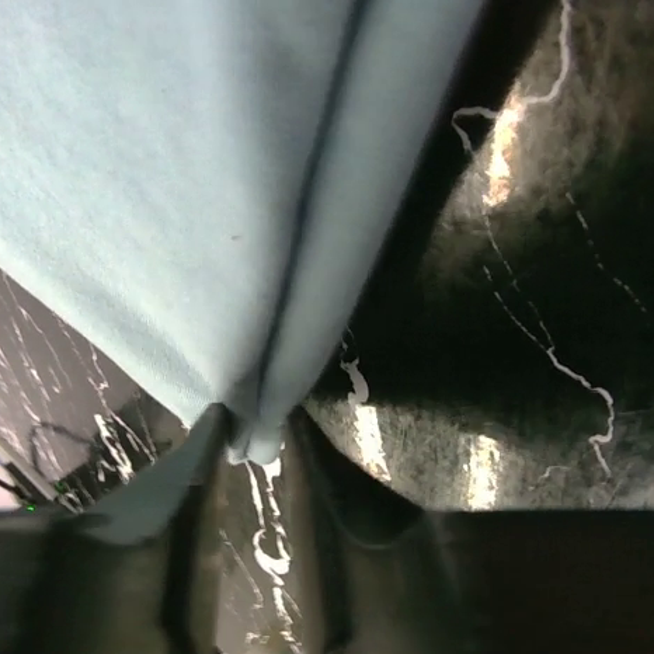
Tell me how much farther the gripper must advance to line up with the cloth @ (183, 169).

~3.2 centimeters

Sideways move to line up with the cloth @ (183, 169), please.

left: 1.7 centimeters

